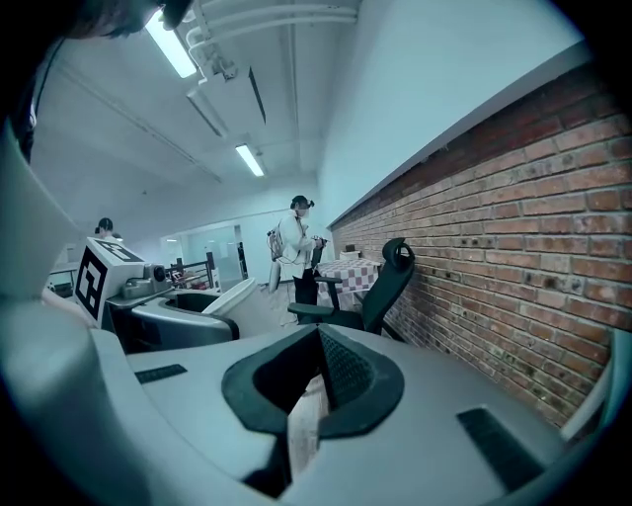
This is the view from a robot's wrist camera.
Depth comparison of the spot at x=255, y=119 and the spot at x=293, y=162: the farther is the spot at x=293, y=162.
Depth-wise, of the spot at x=197, y=185 and the spot at x=242, y=153, the nearer is the spot at x=242, y=153.
Looking at the spot at x=312, y=185 and the spot at x=280, y=230, the camera sits closer to the spot at x=280, y=230.
Going straight from the spot at x=293, y=162 to the spot at x=197, y=185 covers 3.22 metres.
Between the spot at x=312, y=185 and the spot at x=299, y=171, the distance is 0.55 metres.
